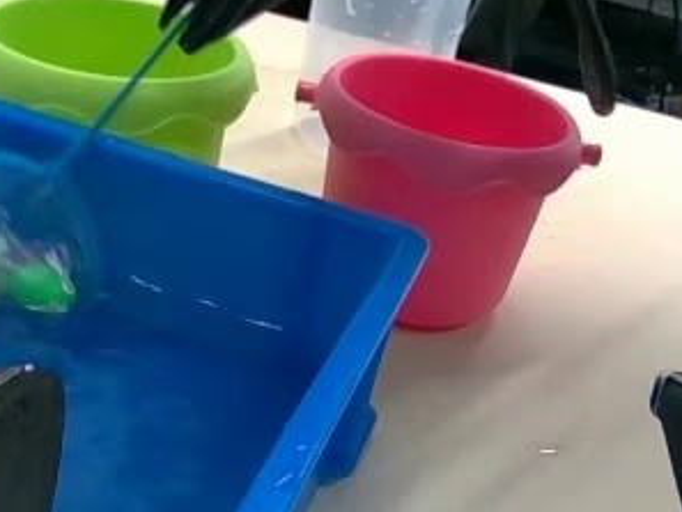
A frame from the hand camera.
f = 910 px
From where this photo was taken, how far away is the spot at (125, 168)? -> 332 mm
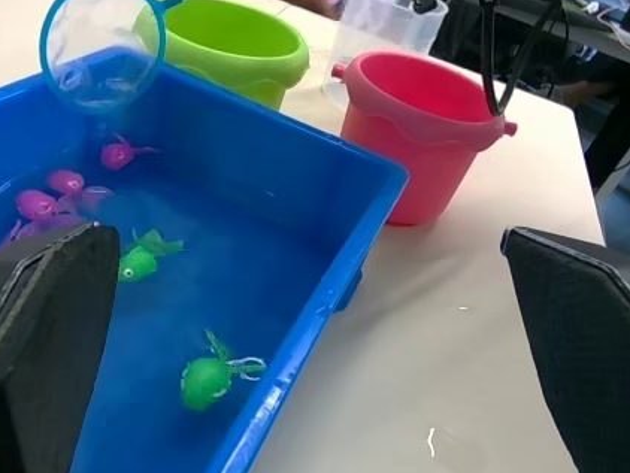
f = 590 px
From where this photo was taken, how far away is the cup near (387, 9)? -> 515 mm
